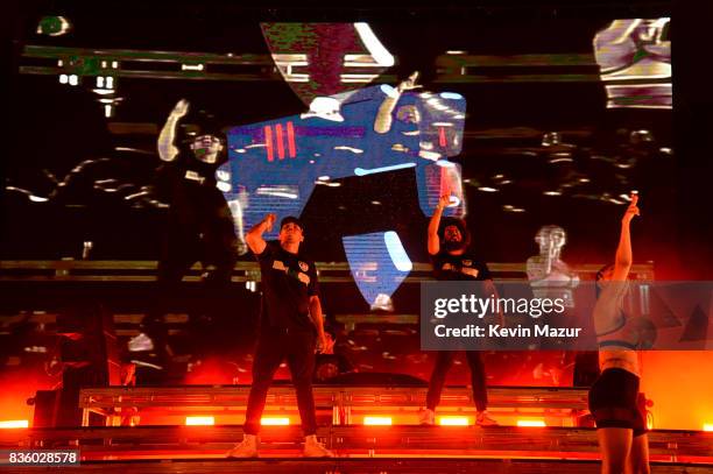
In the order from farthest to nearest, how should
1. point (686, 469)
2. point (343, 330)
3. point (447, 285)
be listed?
point (343, 330) > point (447, 285) > point (686, 469)

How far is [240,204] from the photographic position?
8.73 meters

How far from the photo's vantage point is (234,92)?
29.3ft

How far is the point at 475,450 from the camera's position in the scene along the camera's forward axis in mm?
5227

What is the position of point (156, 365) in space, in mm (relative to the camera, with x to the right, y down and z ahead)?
(-2197, 1409, 8461)

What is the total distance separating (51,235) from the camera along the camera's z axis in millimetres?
8648

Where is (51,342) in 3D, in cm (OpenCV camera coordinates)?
(-334, 116, 843)

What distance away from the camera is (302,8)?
29.3ft

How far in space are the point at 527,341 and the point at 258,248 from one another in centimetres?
437

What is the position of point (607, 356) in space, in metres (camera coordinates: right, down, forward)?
(1.21, 0.58, 3.70)

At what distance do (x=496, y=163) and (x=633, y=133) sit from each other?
1595mm

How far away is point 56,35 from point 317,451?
20.8ft

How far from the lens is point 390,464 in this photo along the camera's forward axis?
4.89 metres

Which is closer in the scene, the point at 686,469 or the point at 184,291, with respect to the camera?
the point at 686,469

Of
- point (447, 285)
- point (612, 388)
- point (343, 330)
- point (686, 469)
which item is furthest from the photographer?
point (343, 330)

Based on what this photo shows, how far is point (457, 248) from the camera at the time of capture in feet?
19.3

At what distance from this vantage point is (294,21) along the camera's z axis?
29.5 ft

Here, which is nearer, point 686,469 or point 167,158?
point 686,469

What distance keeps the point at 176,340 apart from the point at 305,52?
360cm

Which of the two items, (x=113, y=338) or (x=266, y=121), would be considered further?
(x=266, y=121)

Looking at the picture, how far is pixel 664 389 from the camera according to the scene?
733cm

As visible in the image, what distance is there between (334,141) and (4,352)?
4.33 m

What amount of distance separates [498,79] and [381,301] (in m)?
2.90
